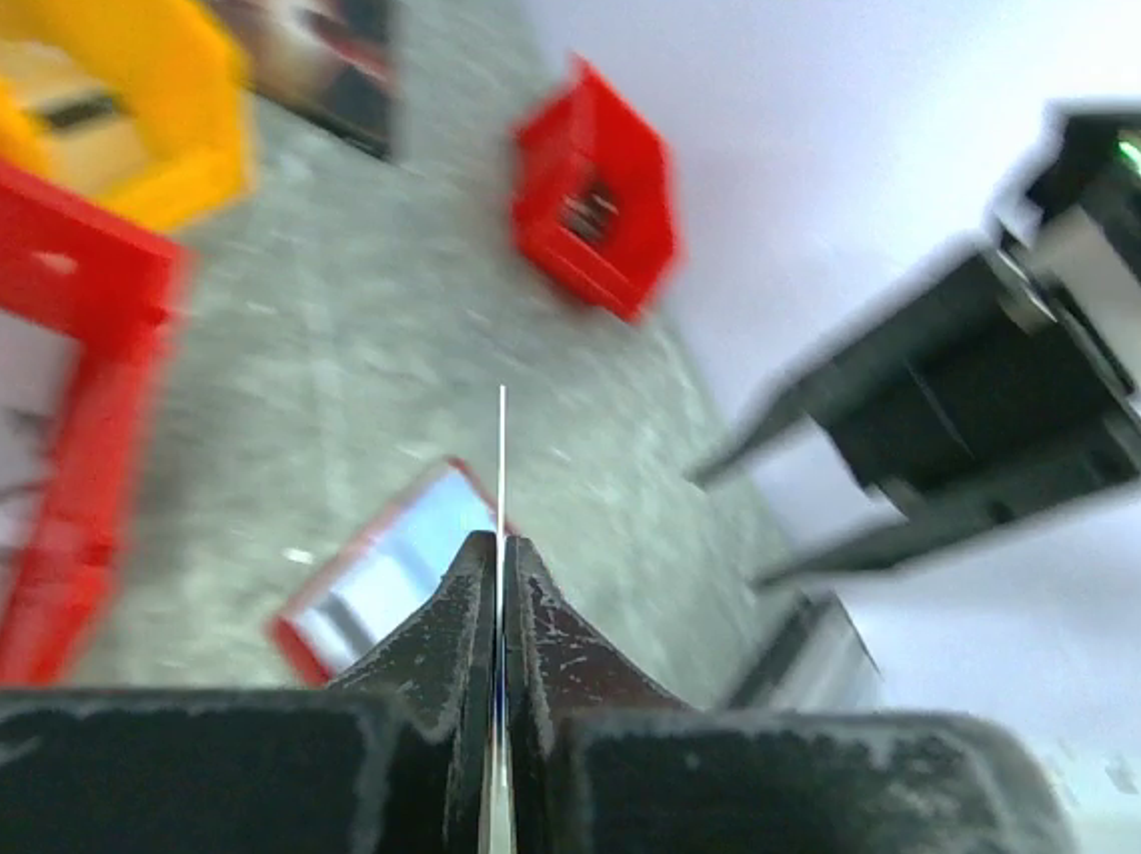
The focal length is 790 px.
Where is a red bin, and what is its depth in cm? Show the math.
Position in the image: (595, 225)
Edges: (519, 127), (672, 262)
Apparent size = √((672 - 519)² + (262 - 127)²) = 204 px
Actual size ≈ 16.8 cm
Distance from the camera = focal length · actual size / apparent size = 790 · 16.8 / 204 = 65.1 cm
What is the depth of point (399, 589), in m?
0.398
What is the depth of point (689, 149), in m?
0.727
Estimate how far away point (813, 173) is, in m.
0.671
